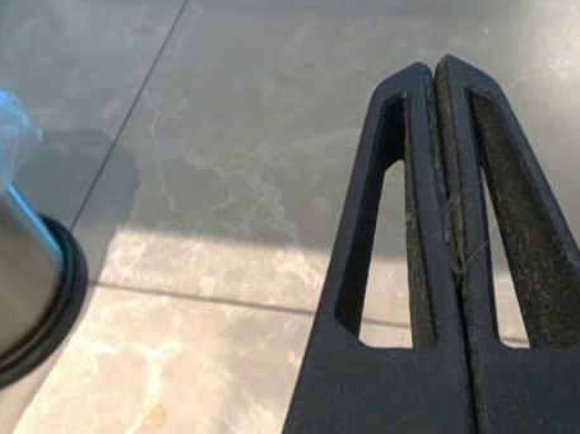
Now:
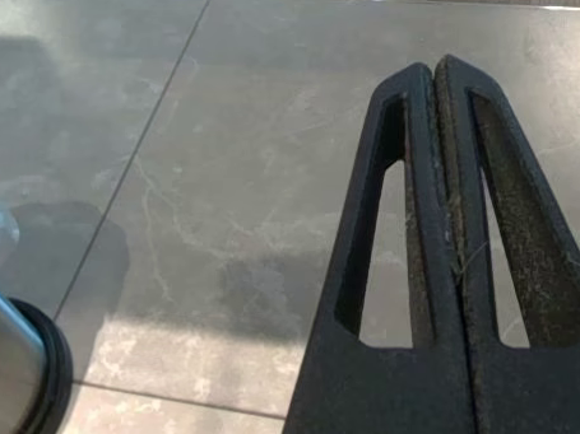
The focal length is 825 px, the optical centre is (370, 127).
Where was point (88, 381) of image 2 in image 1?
[102, 282]
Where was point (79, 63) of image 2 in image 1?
[90, 9]
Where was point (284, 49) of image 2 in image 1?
out of view
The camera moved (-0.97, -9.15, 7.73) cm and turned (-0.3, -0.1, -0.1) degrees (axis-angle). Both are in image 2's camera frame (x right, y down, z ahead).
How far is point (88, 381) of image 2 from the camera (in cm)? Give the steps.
Same point in image 1: (102, 282)
Lens distortion: small
With the camera's turn undone = (102, 282) rotated by (0.3, 0.1, 0.1) degrees = (104, 277)
Parallax in y = 277 - 381 = -104 px
Pixels from centre = 277 - 127 = 150 px
Depth = (focal length · move down - pixels from centre · move ahead) / parallax = (825 · (-9.15) - 150 · 7.73) / (-104) = (-7548.75 - 1159.5) / (-104) = -8708.25 / (-104) = 83.7 cm
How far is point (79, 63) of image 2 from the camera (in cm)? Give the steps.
Same point in image 1: (90, 9)
Lens distortion: small
With the camera's turn undone = (90, 9) rotated by (0.3, 0.1, 0.1) degrees = (92, 4)
Parallax in y = 4 - 63 = -59 px
Pixels from centre = 4 - 127 = -123 px
Depth = (focal length · move down - pixels from centre · move ahead) / parallax = (825 · (-9.15) - (-123) · 7.73) / (-59) = (-7548.75 - (-950.79)) / (-59) = -6597.96 / (-59) = 111.8 cm
